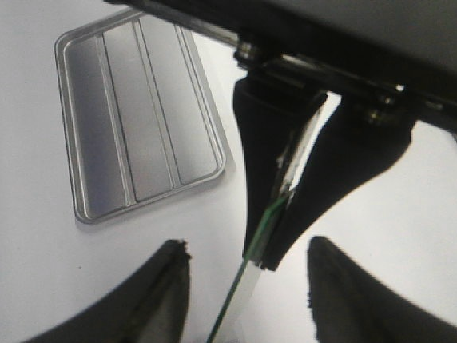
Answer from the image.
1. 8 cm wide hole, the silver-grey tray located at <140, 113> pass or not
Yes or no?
No.
